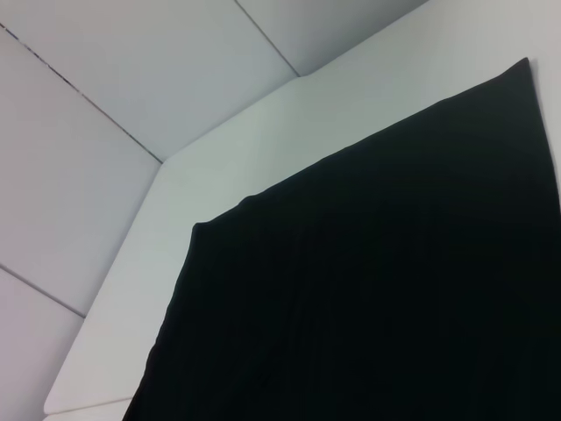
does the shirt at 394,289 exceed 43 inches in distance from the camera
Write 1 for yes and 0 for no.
0

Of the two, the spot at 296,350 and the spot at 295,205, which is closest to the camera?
The spot at 296,350 is closer.

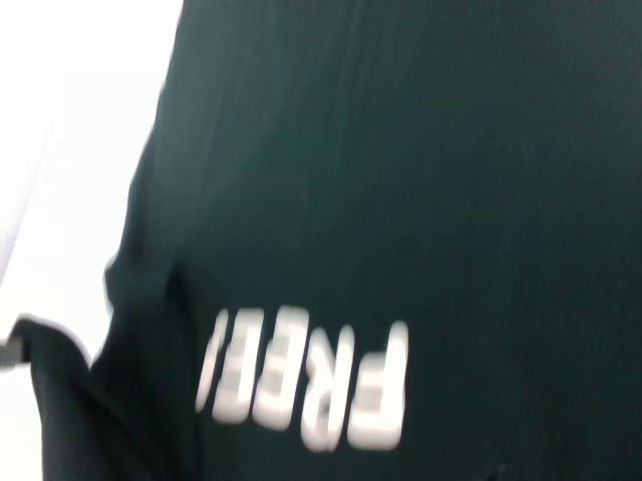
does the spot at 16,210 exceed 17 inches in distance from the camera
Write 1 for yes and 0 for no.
1

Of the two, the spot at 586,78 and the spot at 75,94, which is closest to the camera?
The spot at 586,78 is closer.

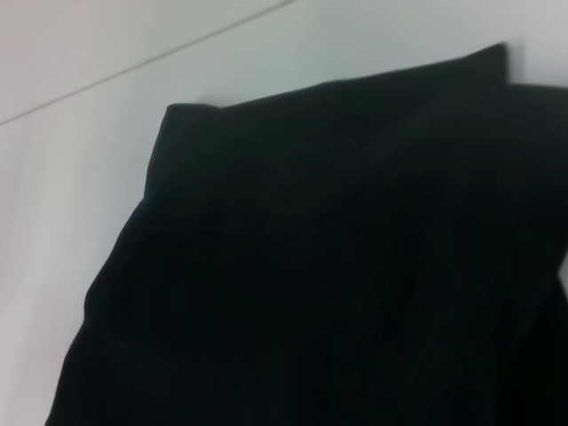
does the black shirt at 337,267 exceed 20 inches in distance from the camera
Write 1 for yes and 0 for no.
0

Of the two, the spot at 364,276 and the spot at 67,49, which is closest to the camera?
The spot at 364,276 is closer.

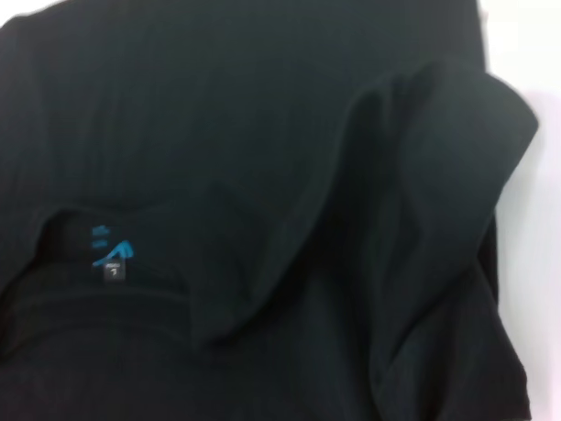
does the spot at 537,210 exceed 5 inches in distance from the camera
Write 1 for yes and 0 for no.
1

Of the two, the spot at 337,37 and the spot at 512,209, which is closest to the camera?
The spot at 512,209 is closer.

